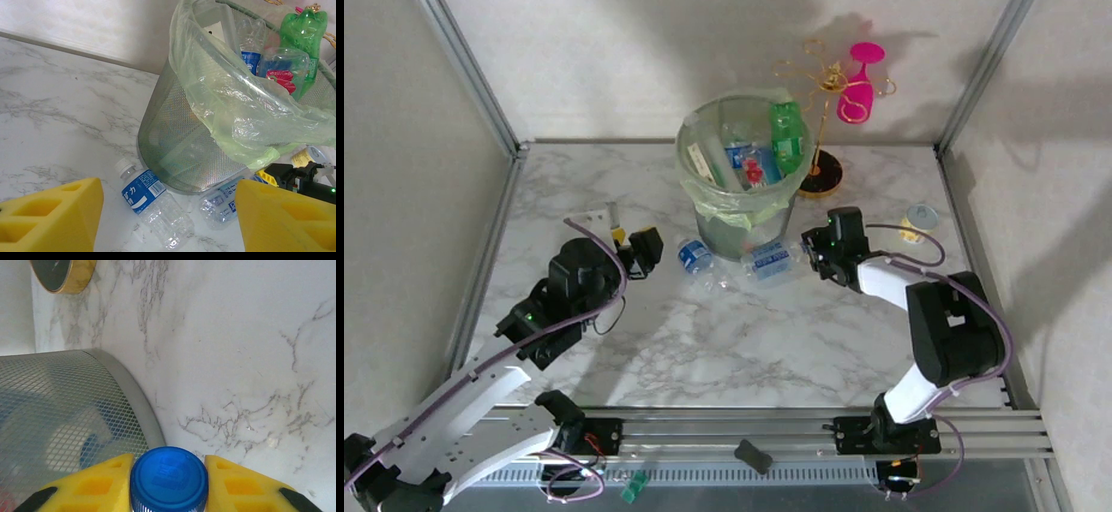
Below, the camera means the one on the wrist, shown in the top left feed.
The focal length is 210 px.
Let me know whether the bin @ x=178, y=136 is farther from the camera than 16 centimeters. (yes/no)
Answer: yes
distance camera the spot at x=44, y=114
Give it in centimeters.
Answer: Maybe 39.9 centimeters.
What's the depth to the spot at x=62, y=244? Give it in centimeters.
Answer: About 6.3 centimeters from the camera.
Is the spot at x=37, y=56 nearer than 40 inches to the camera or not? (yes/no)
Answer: yes
